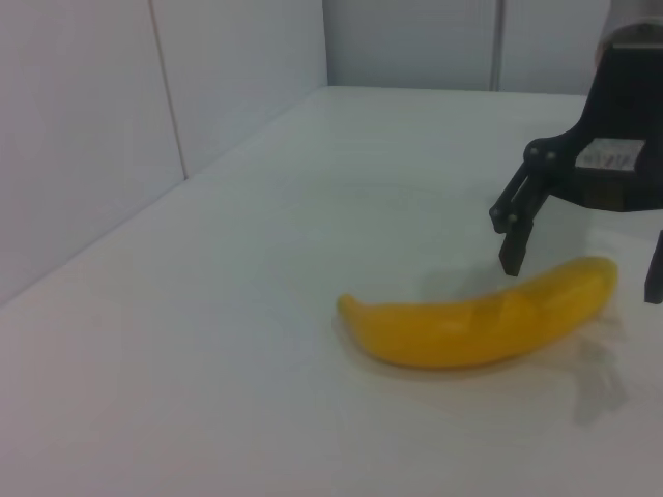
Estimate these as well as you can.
**What distance is the banana near (466,331) from the camera at? I need it in centimeters. A rough figure will do.**
36

**How much farther from the camera is pixel (165,139) than pixel (323,433)? I need it in centimeters. A rough figure will do.**
26

**Tell me the distance from the viewpoint to pixel (53,77). I need it in centimeters. A rough figure will do.**
46

**Please tell me the depth of pixel (95,437) as seen from the camera. I need it in centimeters. A rough figure will do.**
35

**quick check: pixel (341,36) or pixel (628,439) closer to cam?**
pixel (628,439)

**Give me the depth of pixel (456,77). I need it in centimeters. A rough figure will do.**
85

